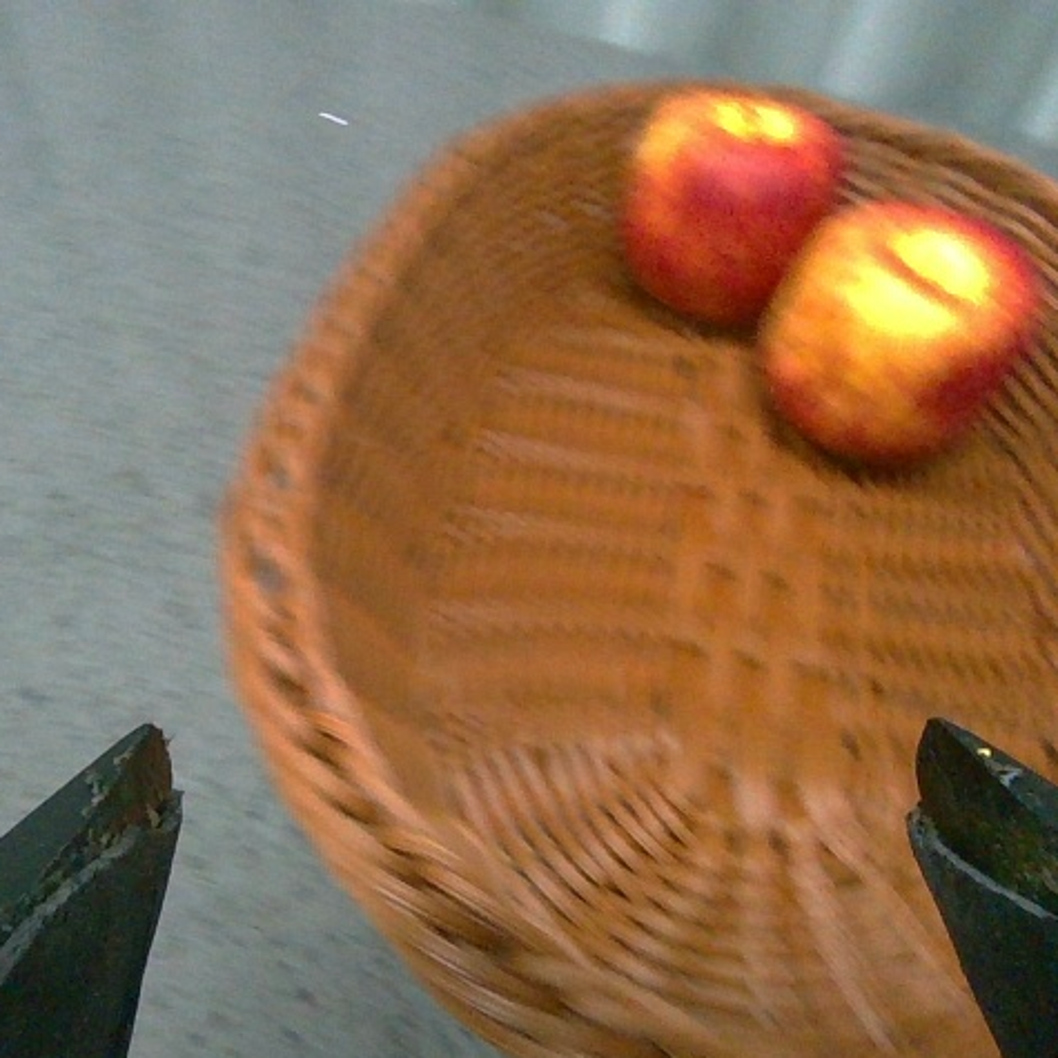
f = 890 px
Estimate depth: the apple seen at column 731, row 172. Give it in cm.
27.8
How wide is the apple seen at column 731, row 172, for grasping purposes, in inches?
2.5
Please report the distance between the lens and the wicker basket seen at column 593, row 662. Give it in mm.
235
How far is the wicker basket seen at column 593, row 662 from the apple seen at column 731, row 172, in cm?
16.2
